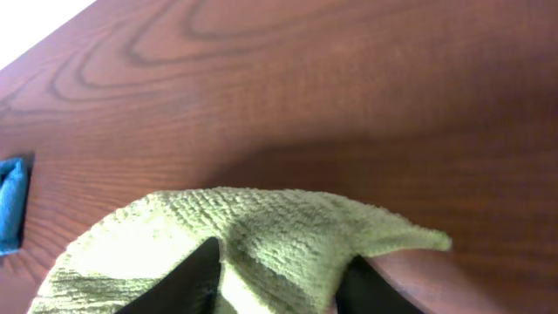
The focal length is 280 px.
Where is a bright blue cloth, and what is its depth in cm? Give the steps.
Location: (14, 179)
Edge pixels: (13, 159), (13, 252)
Size in the image = 252 - 159 = 93 px
Physical size: about 12.0 cm
Distance = focal length * physical size / size in the image = 280 * 12.0 / 93 = 36.1 cm
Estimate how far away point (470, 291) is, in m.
0.106
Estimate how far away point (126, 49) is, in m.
0.288
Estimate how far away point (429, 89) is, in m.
0.125
